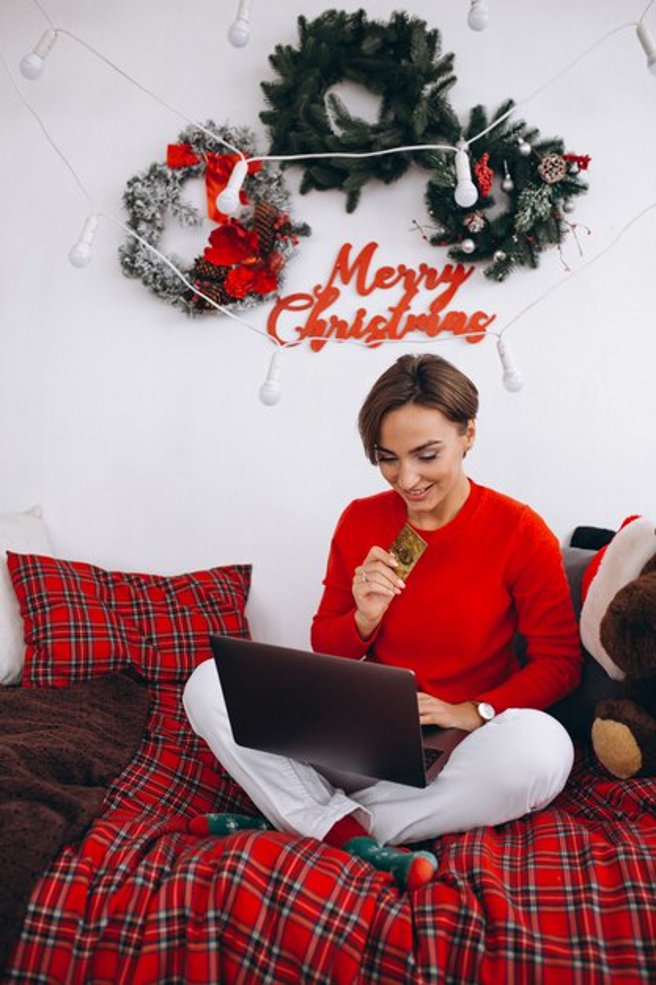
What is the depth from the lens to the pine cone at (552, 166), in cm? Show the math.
Opposite edges: (552, 153), (552, 184)
Real span across the view ≈ 8.0 cm
Span in pixels = 184 − 153 = 31 px
Focal length ≈ 830 px
Distance from the camera = focal length × real span / span in pixels = 830 × 8.0 / 31 = 214.2 cm
